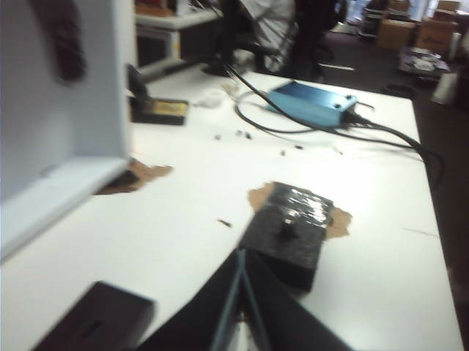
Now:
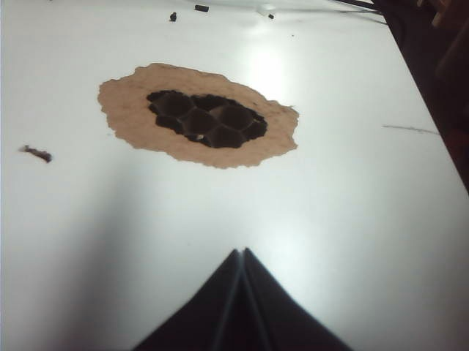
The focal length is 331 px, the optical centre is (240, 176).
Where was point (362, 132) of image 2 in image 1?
[389, 230]
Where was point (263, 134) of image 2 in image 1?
[331, 225]
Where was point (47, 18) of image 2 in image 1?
[218, 151]
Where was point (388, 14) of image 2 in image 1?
[426, 153]
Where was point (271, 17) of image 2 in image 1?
[341, 153]
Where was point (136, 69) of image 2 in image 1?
[265, 184]
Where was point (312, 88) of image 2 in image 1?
[362, 201]
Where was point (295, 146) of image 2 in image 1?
[348, 234]
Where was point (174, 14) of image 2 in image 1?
[283, 151]
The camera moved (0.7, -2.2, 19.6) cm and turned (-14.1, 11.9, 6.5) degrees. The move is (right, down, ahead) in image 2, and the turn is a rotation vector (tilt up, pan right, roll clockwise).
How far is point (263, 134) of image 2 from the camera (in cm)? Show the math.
In image 1: (331, 225)
Lens distortion: small
Corrected for the turn = (331, 225) rotated by (14.1, -11.9, -6.5) degrees = (260, 136)
Parallax in x = 260 - 263 = -3 px, too small to triangulate
Depth: about 20.6 cm
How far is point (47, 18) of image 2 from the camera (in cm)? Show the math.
In image 1: (218, 151)
Lens distortion: small
Corrected for the turn = (218, 151) rotated by (14.1, -11.9, -6.5) degrees = (136, 70)
Parallax in x = 136 - 47 = 89 px
Pixels from centre = 136 - 240 = -104 px
Depth = (focal length * move right - pixels from centre * move ahead) / parallax = (331 * 0.7 - (-104) * 19.6) / 89 = (231.7 - (-2038.4)) / 89 = 2270.1 / 89 = 25.5 cm
